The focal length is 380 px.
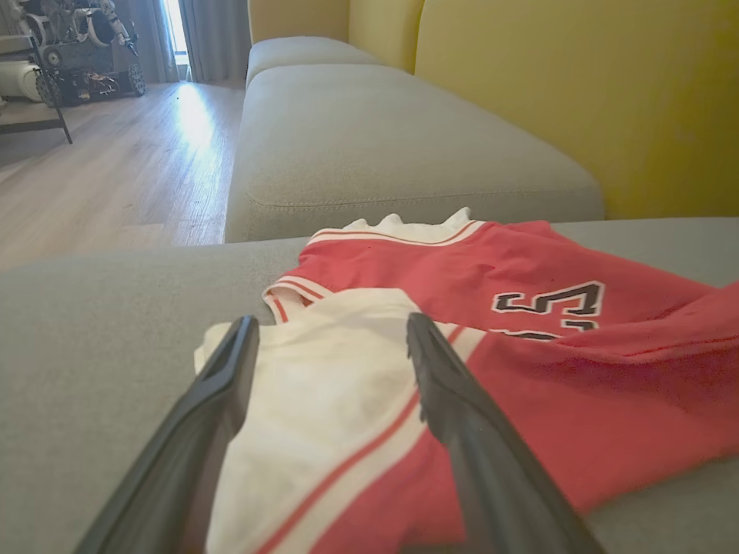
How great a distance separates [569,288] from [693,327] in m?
0.078

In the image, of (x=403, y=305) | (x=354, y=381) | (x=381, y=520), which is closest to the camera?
(x=381, y=520)

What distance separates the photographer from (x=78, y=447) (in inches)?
6.18

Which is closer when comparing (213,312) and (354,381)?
(354,381)

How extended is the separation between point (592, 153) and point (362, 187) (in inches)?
16.18

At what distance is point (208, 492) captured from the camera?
0.067 metres

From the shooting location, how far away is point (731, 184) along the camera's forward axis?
553 millimetres

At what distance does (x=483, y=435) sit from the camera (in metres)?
0.067

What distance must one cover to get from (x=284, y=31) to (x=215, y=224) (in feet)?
6.109

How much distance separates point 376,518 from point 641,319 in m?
0.205

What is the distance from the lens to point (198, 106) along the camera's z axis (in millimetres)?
2324

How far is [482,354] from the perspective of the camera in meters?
0.182

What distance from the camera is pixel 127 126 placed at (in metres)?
1.922

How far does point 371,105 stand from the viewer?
76.7 centimetres

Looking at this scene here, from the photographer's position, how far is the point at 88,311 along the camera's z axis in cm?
24.1

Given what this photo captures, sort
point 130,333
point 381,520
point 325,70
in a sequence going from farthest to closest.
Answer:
point 325,70 → point 130,333 → point 381,520

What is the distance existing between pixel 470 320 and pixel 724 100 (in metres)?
0.520

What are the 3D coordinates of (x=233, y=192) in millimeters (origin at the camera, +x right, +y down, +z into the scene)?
(-201, -125, 545)

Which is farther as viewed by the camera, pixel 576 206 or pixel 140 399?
pixel 576 206

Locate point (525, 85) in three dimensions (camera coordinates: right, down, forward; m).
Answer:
(0.316, -0.390, 0.809)

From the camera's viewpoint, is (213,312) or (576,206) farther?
(576,206)

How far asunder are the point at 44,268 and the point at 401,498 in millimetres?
344

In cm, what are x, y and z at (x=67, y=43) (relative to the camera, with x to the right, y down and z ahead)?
(-200.5, -157.2, 229.3)
